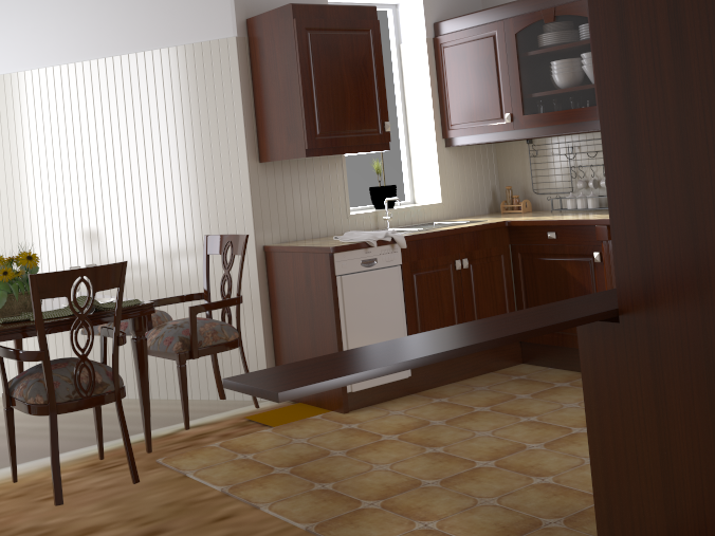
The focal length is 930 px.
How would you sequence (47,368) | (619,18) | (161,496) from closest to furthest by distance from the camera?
(619,18)
(47,368)
(161,496)

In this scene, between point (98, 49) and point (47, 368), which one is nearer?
point (47, 368)

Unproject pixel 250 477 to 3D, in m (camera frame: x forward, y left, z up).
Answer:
(3.79, 0.43, -0.82)

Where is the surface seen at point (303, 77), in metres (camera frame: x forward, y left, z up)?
(4.58, 0.27, 0.95)

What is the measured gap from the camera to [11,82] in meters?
5.38

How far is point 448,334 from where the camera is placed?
6.84 feet

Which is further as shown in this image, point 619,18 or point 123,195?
point 123,195

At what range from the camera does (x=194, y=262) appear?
5.11 metres

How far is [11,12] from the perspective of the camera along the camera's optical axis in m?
5.34

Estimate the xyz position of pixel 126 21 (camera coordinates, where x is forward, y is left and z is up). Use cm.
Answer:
(508, 130, 138)

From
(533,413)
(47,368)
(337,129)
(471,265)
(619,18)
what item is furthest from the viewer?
(471,265)

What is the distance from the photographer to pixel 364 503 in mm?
3417

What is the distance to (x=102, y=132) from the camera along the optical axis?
17.1 feet

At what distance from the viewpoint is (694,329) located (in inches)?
82.5

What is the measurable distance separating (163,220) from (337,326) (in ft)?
4.08

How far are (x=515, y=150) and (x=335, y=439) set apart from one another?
2.53m

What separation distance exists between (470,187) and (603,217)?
1.23m

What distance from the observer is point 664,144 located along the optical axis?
2074 mm

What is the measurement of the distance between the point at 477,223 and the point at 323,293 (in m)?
1.08

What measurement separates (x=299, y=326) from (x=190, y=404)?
2.62 ft

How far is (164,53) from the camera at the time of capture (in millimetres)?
5012

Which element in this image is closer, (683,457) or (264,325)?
(683,457)

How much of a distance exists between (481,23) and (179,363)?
9.31ft
